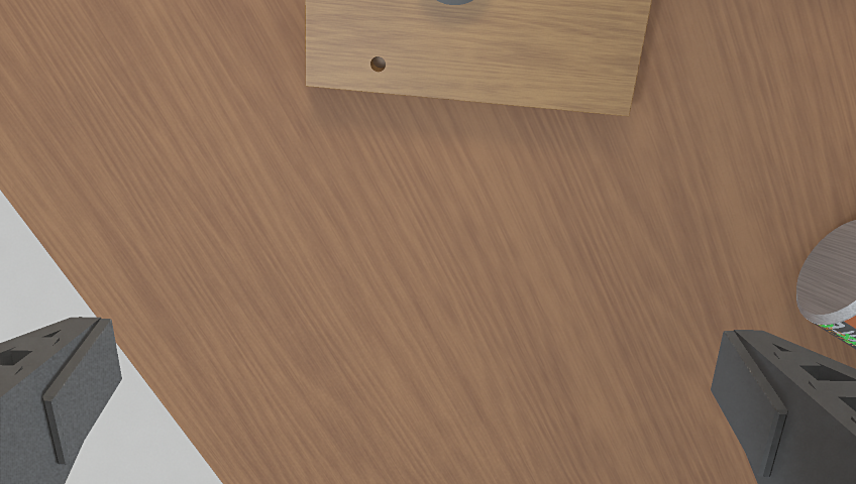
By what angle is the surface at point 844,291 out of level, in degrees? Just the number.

90

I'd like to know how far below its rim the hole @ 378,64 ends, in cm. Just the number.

1.0

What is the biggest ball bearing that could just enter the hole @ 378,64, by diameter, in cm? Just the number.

0.9

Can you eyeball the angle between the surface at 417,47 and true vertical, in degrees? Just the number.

90

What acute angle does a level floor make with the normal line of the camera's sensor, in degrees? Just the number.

63

